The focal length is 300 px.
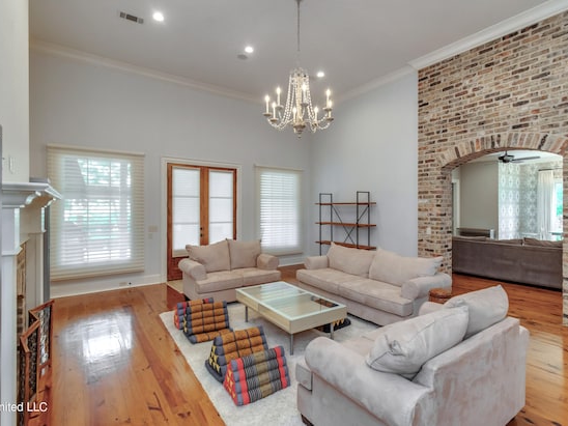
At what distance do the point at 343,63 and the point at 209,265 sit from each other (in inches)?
161

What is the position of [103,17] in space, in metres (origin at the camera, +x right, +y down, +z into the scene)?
(-2.33, -2.53, 3.95)

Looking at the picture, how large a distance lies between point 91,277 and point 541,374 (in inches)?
237

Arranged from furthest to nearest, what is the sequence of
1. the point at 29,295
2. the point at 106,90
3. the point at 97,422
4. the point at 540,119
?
the point at 106,90 > the point at 540,119 > the point at 29,295 > the point at 97,422

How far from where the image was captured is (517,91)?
397cm

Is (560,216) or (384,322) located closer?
(384,322)

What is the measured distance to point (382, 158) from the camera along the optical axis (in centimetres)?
590

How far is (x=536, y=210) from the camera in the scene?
9057 mm

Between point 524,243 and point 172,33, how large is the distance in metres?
6.83

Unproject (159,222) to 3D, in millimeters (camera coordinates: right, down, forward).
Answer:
(-2346, 176, 5731)

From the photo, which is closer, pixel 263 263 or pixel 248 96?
pixel 263 263

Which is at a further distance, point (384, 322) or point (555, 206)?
point (555, 206)

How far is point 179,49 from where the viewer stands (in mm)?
4735

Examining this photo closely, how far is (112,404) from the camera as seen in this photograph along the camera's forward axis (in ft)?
7.46

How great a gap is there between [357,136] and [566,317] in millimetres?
4546

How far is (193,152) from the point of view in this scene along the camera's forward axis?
6081mm

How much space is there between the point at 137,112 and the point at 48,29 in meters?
1.56

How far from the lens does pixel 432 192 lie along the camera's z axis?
16.3 ft

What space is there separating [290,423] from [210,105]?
5.81m

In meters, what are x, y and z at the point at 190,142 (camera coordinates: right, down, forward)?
(-1.86, -1.40, 6.04)

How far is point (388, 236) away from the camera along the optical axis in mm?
5820

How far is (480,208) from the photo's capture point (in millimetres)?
9327

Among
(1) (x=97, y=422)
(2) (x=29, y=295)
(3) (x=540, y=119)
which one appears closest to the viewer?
(1) (x=97, y=422)
